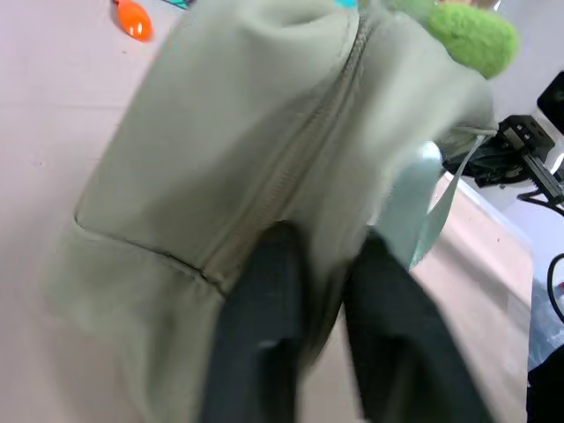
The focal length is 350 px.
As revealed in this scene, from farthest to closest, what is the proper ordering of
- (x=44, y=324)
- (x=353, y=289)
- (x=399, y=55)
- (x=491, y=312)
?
1. (x=491, y=312)
2. (x=44, y=324)
3. (x=399, y=55)
4. (x=353, y=289)

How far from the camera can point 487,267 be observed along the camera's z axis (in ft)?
1.59

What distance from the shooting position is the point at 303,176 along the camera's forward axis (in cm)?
9.4

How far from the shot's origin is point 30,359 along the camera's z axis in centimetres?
13.3

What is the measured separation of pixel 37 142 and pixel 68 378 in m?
0.16

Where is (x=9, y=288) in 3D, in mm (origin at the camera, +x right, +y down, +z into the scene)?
(-115, 32, 143)

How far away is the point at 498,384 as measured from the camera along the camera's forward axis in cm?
29.6

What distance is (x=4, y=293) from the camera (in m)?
0.14

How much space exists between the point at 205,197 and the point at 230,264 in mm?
22

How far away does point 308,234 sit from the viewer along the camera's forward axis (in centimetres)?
8.5

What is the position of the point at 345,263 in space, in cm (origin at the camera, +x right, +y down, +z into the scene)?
(1.3, 1.1, 7.3)

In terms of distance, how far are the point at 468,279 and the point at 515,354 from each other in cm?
9.5

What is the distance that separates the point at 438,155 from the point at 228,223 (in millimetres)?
62

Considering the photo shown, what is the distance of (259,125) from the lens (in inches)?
3.75

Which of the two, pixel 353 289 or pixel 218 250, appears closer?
pixel 353 289

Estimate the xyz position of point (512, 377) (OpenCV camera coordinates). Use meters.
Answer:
(0.212, 0.153, 0.317)

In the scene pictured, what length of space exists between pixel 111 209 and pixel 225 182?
3.8 cm

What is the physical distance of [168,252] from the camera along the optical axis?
11.0cm

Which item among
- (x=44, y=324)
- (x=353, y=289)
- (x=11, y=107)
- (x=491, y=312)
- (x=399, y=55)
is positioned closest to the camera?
(x=353, y=289)

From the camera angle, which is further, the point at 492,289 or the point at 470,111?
the point at 492,289

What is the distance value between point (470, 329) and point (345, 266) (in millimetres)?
333

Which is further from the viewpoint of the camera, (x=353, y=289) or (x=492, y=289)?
(x=492, y=289)

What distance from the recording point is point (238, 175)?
99mm
